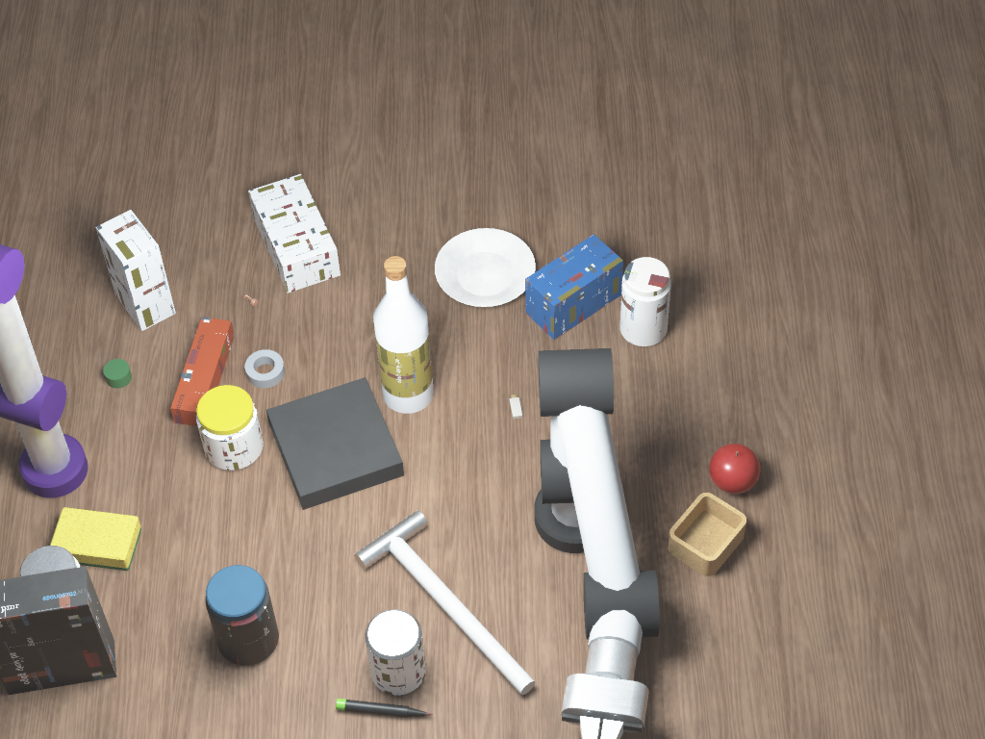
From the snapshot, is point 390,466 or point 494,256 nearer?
point 390,466

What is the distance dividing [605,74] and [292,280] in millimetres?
671

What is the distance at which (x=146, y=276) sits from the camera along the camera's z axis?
287.6 centimetres

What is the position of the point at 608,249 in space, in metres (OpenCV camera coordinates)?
(0.174, -0.180, 2.920)

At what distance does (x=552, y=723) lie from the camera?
2.561m

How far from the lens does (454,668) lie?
2.612 metres

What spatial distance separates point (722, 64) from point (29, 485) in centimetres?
134.0

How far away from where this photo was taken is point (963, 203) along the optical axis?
306.9 centimetres

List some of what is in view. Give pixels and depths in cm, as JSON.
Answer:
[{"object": "cylinder", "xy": [117, 373], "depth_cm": 288.6}, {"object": "box", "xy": [136, 269], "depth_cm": 285.2}]

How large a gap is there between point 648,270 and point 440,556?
0.519 metres

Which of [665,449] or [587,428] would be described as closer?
[587,428]

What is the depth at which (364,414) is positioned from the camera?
2813 millimetres

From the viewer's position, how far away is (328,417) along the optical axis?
9.224ft

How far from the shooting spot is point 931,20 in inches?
130.26

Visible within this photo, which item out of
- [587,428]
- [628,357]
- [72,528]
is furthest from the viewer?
[628,357]

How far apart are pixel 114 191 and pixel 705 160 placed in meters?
0.954

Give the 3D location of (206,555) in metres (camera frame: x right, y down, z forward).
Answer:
(-0.402, 0.261, 2.724)

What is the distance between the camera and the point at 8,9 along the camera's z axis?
3.379 metres
